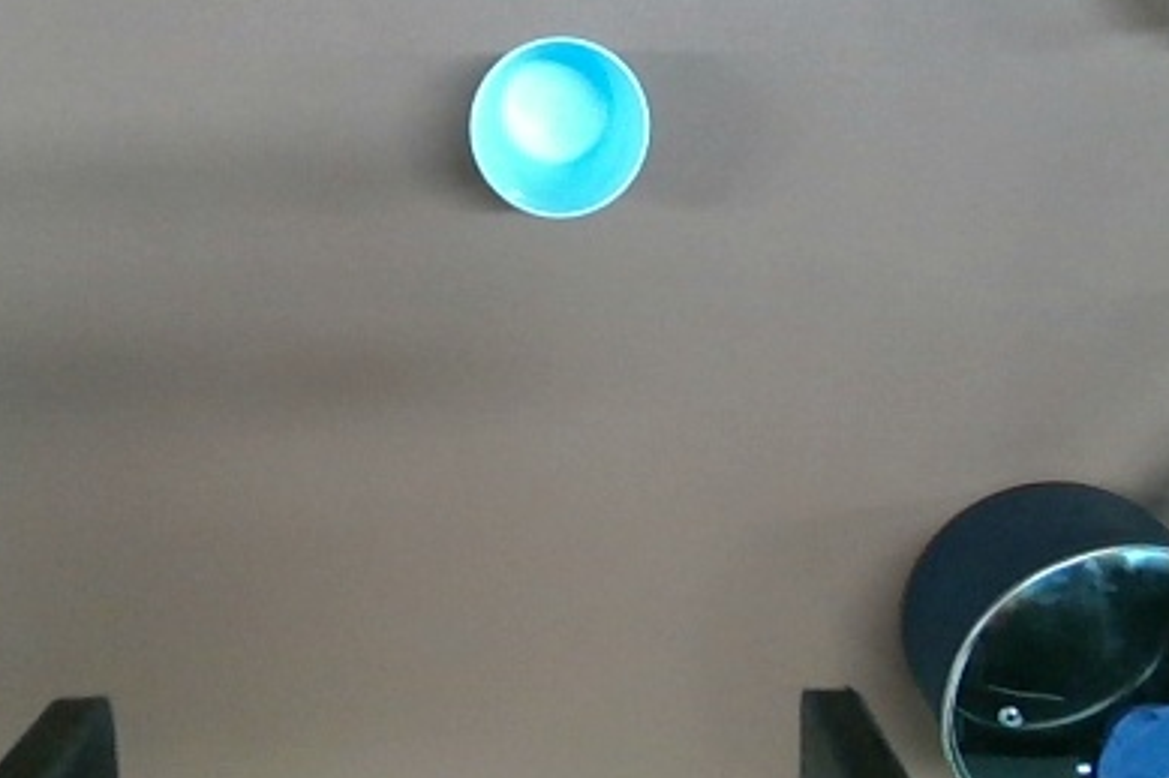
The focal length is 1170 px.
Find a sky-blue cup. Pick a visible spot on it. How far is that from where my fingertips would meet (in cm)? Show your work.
Where the fingertips would meet: at (462, 707), depth ≈ 16.4 cm
Sky-blue cup: at (563, 121), depth ≈ 56.8 cm
Ahead = object depth - fingertip depth = 56.8 - 16.4 = 40.4 cm
Right of the fingertips ≈ 2.2 cm
Down from the fingertips ≈ -13.9 cm
Total distance = sqrt(ahead^2 + right^2 + down^2) = sqrt(40.4^2 + 2.2^2 + (-13.9)^2) = 42.8 cm
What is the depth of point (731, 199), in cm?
58.7
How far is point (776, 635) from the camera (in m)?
0.647
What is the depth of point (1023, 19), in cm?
56.6
